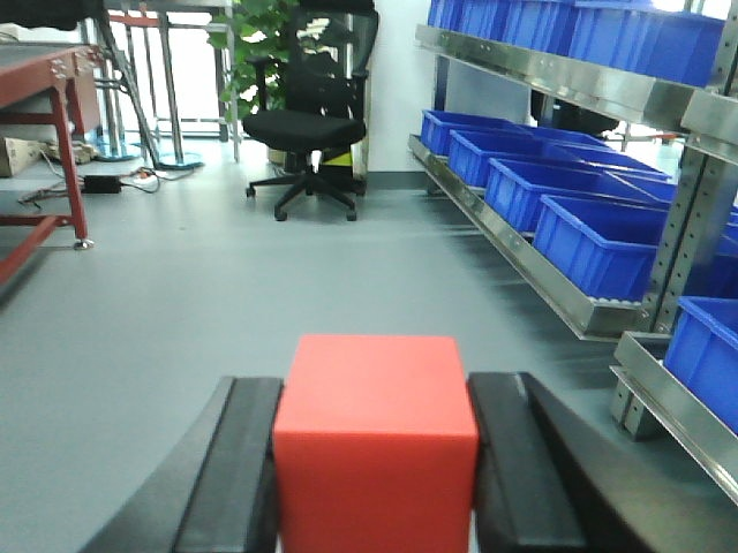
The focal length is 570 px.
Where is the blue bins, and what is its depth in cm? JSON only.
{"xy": [594, 236], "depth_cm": 144.1}
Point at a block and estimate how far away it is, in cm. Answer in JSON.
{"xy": [376, 451], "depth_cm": 8.9}
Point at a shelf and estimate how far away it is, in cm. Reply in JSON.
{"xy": [551, 294], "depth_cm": 157.5}
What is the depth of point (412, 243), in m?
2.632
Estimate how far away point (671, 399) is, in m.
1.176
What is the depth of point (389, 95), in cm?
310.6
